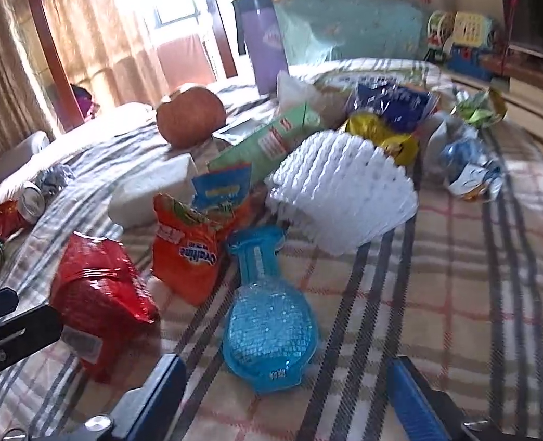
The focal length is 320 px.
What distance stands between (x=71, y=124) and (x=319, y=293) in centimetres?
274.5

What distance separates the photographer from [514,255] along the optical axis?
0.15 metres

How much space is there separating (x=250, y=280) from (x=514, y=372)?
141 mm

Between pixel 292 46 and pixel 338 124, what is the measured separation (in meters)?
1.85

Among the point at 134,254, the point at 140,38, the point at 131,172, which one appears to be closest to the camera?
the point at 134,254

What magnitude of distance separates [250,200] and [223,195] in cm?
1.9

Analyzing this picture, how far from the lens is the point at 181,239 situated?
196 mm

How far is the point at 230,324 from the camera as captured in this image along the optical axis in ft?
0.47

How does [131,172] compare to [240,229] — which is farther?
[131,172]

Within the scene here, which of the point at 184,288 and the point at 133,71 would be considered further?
the point at 133,71

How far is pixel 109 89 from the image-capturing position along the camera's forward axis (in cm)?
320.0

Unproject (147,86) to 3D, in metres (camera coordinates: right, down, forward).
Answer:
(-1.440, -1.618, 3.338)

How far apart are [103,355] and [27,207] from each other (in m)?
0.32

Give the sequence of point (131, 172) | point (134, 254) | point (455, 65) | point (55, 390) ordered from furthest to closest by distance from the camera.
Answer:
point (455, 65) → point (131, 172) → point (134, 254) → point (55, 390)

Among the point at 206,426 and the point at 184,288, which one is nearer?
the point at 206,426

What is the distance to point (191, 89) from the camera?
0.40m

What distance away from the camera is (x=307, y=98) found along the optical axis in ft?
1.05

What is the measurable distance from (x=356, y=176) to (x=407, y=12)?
1868mm

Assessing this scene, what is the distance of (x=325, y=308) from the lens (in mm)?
153

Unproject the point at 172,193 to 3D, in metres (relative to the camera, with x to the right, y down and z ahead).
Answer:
(-0.079, -0.024, 0.250)

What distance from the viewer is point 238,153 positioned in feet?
0.70

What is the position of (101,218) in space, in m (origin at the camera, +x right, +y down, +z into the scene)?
(-0.176, -0.008, 0.299)

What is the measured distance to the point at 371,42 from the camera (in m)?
1.49
